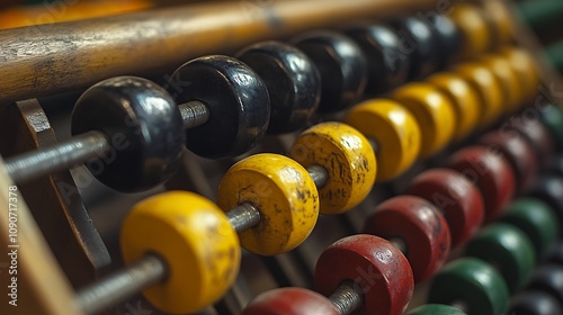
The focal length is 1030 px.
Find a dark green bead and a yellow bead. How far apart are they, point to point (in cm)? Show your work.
Dark green bead: at (505, 252), depth: about 27.4 cm
Yellow bead: at (271, 201), depth: about 20.9 cm
Offset across the image: about 6.4 cm
Depth offset = 27.4 - 20.9 = 6.5 cm
Distance = sqrt(offset across the image^2 + depth offset^2) = sqrt(6.4^2 + 6.5^2) = 9.1 cm
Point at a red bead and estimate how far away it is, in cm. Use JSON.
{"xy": [413, 232], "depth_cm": 24.1}
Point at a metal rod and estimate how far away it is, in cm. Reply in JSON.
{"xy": [57, 156], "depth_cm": 19.0}
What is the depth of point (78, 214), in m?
0.209
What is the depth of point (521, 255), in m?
0.275
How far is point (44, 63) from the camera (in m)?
0.214
